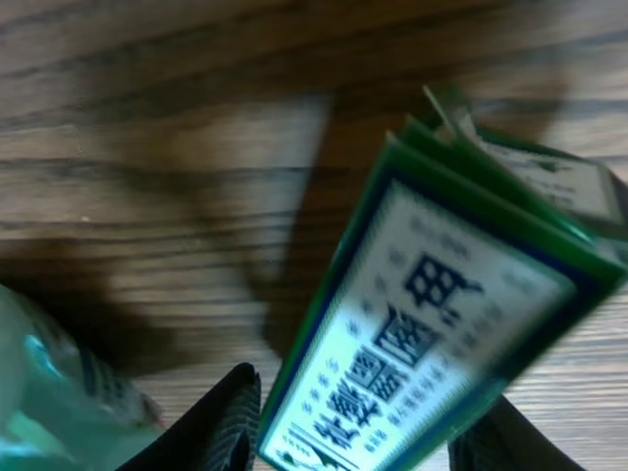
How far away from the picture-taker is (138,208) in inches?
3.58

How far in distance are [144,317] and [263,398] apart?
0.044 meters

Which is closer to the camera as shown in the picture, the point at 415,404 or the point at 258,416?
the point at 415,404

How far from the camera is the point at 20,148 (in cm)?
8.4

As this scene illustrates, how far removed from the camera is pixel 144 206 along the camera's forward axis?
90 millimetres

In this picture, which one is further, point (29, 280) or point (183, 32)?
point (29, 280)

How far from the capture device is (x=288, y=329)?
11.3cm

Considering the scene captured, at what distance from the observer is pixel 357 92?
70 mm

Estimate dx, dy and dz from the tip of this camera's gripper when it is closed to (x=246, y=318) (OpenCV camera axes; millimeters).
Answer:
(-24, -13, 16)

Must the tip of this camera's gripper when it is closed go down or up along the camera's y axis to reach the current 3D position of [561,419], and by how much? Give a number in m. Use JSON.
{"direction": "down", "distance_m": 0.026}

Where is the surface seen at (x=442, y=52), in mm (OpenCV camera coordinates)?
(20, -28, 65)

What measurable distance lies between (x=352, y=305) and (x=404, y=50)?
4.0 centimetres

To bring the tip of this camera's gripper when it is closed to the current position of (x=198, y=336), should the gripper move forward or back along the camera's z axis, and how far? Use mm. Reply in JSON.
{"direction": "forward", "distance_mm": 24}

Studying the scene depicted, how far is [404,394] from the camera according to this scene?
2.69 inches

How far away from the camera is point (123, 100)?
0.248 ft

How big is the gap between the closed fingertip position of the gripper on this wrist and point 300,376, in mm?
19

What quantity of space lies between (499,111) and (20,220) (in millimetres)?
100

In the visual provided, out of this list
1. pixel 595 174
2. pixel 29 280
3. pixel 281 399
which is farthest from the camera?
pixel 29 280

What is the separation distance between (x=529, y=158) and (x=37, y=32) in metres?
0.079

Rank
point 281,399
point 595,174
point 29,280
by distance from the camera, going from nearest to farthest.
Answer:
point 595,174 → point 281,399 → point 29,280

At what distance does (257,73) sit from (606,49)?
55 millimetres

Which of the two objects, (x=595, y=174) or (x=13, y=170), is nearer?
(x=595, y=174)

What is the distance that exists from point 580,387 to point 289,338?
8.7 cm

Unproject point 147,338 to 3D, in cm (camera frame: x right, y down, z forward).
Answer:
(-4.6, 2.8, 12.1)

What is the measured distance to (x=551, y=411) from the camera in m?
0.129

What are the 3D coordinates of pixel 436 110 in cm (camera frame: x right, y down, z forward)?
(2.0, -2.0, 6.6)

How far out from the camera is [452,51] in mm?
64
